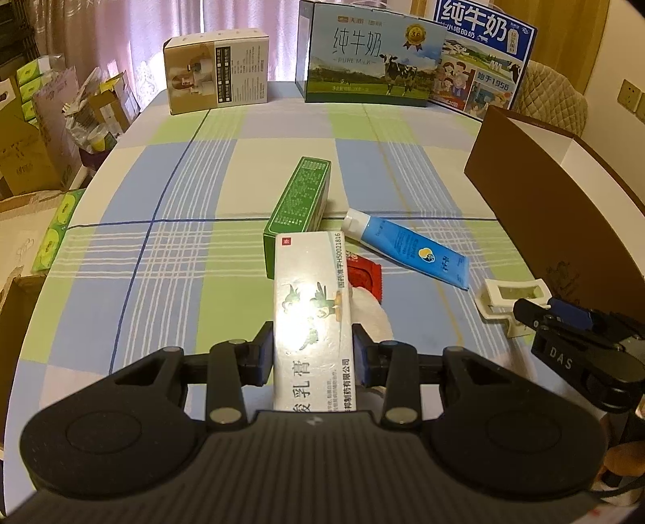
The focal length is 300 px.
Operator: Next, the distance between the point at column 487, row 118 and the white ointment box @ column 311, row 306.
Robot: Roughly 35.9 cm.
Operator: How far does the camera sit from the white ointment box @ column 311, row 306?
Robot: Roughly 13.7 cm.
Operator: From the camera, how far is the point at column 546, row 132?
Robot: Roughly 34.6 cm.
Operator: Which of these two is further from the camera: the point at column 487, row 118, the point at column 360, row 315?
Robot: The point at column 487, row 118.
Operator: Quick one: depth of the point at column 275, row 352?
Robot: Roughly 12.7 cm.
